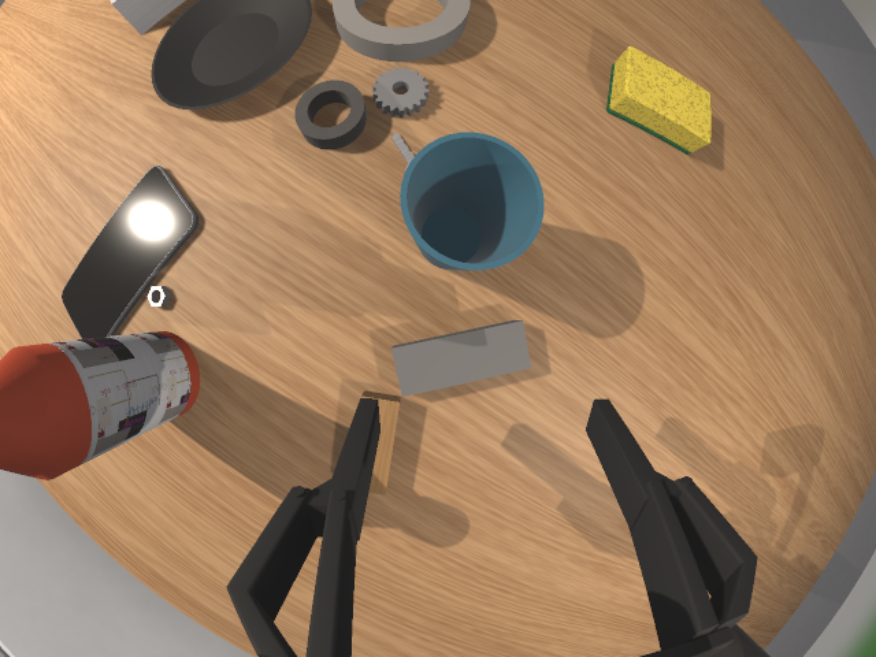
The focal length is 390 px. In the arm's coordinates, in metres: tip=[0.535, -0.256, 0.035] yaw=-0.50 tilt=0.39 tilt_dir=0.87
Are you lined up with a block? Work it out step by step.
Block: at (461, 357)
Spot straight below the gripper: (462, 384)
Error right in the image ≈ -0.004 m
Error up in the image ≈ 0.022 m
Image right, in the arm's axes = (cos(yaw), sin(yaw)) = (cos(-0.50), sin(-0.50)) = (0.878, -0.479)
Image up, in the arm's axes = (-sin(yaw), cos(yaw)) = (0.479, 0.878)
Move = error right × image right + error up × image up = -0.004 × (0.878, -0.479) + 0.022 × (0.479, 0.878) = (0.007, 0.021) m
Target = tip + move = (0.535, -0.256) + (0.007, 0.021) = (0.542, -0.235) m
Length of the move = √(0.007² + 0.021²) = 0.022 m
Lined up (within 0.02 m)? 0.022 ≥ 0.02, so no
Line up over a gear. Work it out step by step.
Gear: at (396, 84)
Spot straight below the gripper: (462, 384)
Error right in the image ≈ -0.053 m
Error up in the image ≈ 0.223 m
Image right, in the arm's axes = (cos(yaw), sin(yaw)) = (cos(-0.50), sin(-0.50)) = (0.878, -0.479)
Image up, in the arm's axes = (-sin(yaw), cos(yaw)) = (0.479, 0.878)
Move = error right × image right + error up × image up = -0.053 × (0.878, -0.479) + 0.223 × (0.479, 0.878) = (0.060, 0.221) m
Target = tip + move = (0.535, -0.256) + (0.060, 0.221) = (0.595, -0.035) m
Length of the move = √(0.060² + 0.221²) = 0.229 m
Already lined up (within 0.02 m)? 0.229 ≥ 0.02, so no
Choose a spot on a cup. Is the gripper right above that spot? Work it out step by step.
Cup: at (471, 201)
Spot straight below the gripper: (462, 384)
Error right in the image ≈ 0.000 m
Error up in the image ≈ 0.124 m
Image right, in the arm's axes = (cos(yaw), sin(yaw)) = (cos(-0.50), sin(-0.50)) = (0.878, -0.479)
Image up, in the arm's axes = (-sin(yaw), cos(yaw)) = (0.479, 0.878)
Move = error right × image right + error up × image up = 0.000 × (0.878, -0.479) + 0.124 × (0.479, 0.878) = (0.059, 0.109) m
Target = tip + move = (0.535, -0.256) + (0.059, 0.109) = (0.594, -0.147) m
Length of the move = √(0.059² + 0.109²) = 0.124 m
Lined up (within 0.02 m)? 0.124 ≥ 0.02, so no
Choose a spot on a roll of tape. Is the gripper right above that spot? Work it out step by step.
Roll of tape: at (323, 99)
Spot straight below the gripper: (462, 384)
Error right in the image ≈ -0.107 m
Error up in the image ≈ 0.210 m
Image right, in the arm's axes = (cos(yaw), sin(yaw)) = (cos(-0.50), sin(-0.50)) = (0.878, -0.479)
Image up, in the arm's axes = (-sin(yaw), cos(yaw)) = (0.479, 0.878)
Move = error right × image right + error up × image up = -0.107 × (0.878, -0.479) + 0.210 × (0.479, 0.878) = (0.007, 0.236) m
Target = tip + move = (0.535, -0.256) + (0.007, 0.236) = (0.542, -0.020) m
Length of the move = √(0.007² + 0.236²) = 0.236 m
Lined up (within 0.02 m)? 0.236 ≥ 0.02, so no
